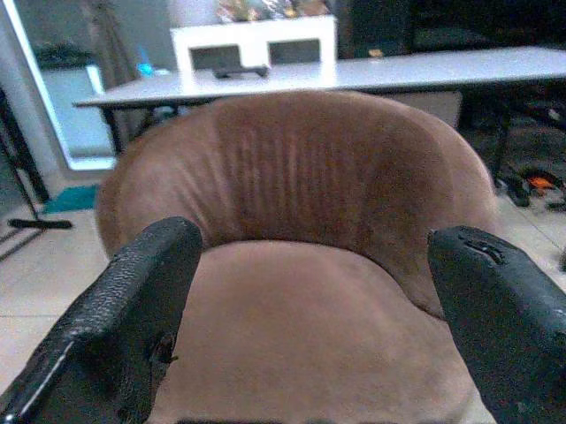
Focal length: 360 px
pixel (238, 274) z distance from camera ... 31 in
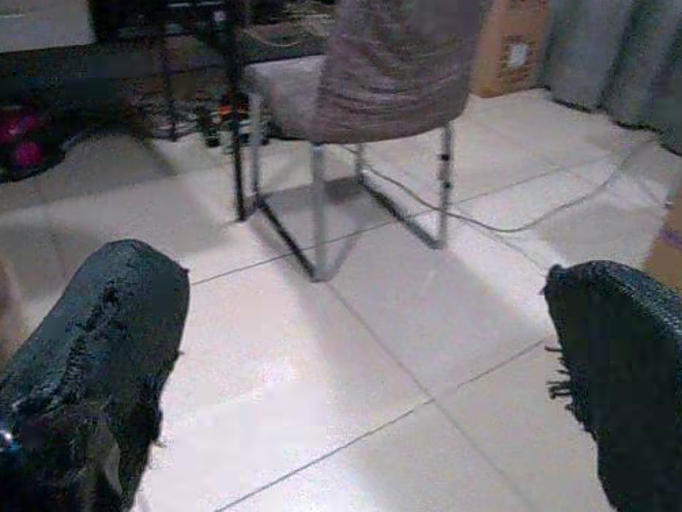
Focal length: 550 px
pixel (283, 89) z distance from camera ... 48 in
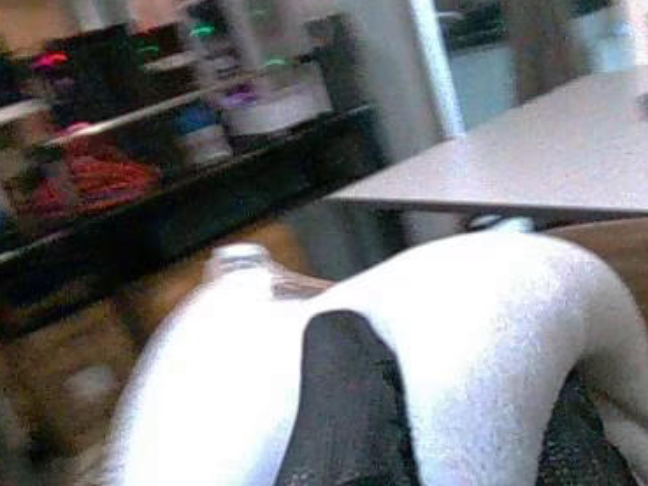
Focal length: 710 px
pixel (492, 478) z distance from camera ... 2 in
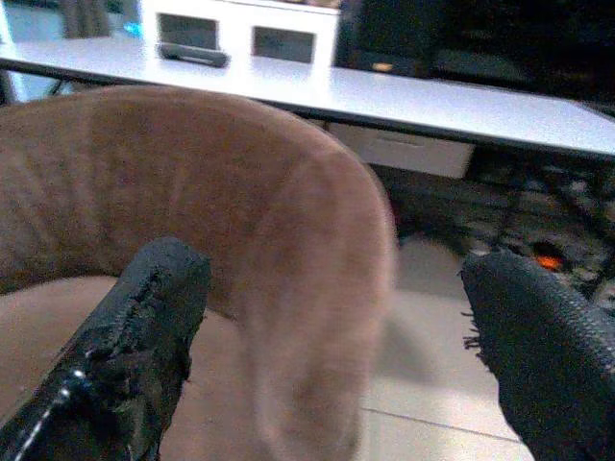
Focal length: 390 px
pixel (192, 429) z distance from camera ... 20 in
